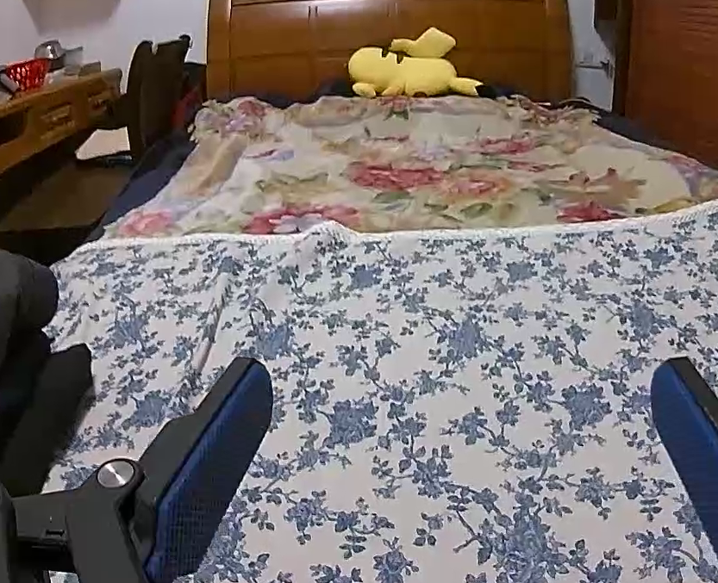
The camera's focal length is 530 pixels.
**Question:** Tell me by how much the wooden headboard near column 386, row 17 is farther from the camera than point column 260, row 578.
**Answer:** 1419 mm farther.

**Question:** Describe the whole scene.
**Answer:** A bed with a wooden headboard fills most of the view, covered by a blue-flowered white cloth and a blanket with red and pink flowers. A yellow plush toy lies at the head of the bed. To the left are a wooden desk with a red basket on it and a dark chair, and two blue-padded gripper fingers reach in from the sides.

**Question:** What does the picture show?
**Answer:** A gripper is held over a bed with floral covers and a yellow plush toy near the headboard.

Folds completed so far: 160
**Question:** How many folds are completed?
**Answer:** 160 folds

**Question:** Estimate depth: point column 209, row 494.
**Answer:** Somewhere near 93 mm.

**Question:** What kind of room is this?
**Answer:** A bedroom

